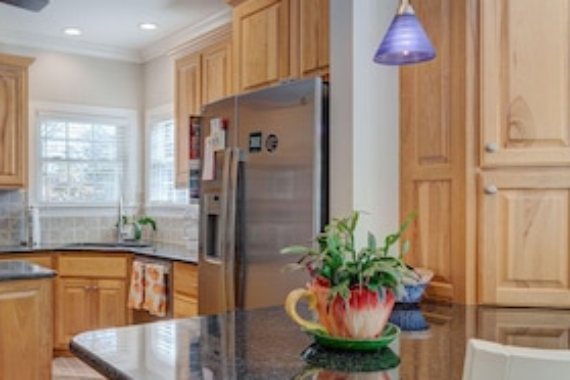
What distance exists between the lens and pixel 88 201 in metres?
5.23

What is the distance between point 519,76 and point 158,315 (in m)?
2.95

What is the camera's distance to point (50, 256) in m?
4.44

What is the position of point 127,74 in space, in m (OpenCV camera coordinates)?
(-1.52, -1.09, 5.49)

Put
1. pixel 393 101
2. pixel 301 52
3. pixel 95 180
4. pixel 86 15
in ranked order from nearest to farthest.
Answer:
1. pixel 393 101
2. pixel 301 52
3. pixel 86 15
4. pixel 95 180

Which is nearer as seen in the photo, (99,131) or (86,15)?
(86,15)

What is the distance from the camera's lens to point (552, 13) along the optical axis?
84.8 inches

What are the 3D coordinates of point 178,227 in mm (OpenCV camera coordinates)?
(-954, 338, 5042)

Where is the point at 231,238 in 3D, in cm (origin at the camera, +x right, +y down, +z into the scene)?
(-29, 25, 300)

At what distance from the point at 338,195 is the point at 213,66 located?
7.81 ft

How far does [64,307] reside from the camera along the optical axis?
441 centimetres

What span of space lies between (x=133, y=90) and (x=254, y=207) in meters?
3.10

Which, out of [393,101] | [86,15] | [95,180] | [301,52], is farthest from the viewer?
[95,180]

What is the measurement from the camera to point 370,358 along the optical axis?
4.54ft

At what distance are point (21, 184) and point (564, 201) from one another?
3983 millimetres

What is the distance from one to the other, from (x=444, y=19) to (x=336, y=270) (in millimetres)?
1308

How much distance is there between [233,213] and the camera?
9.84 ft

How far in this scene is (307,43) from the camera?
2873 millimetres

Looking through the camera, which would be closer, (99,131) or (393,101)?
(393,101)

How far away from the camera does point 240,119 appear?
3096 millimetres

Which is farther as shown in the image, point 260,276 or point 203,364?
point 260,276

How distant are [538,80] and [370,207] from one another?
0.74 meters

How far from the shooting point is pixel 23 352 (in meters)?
2.78
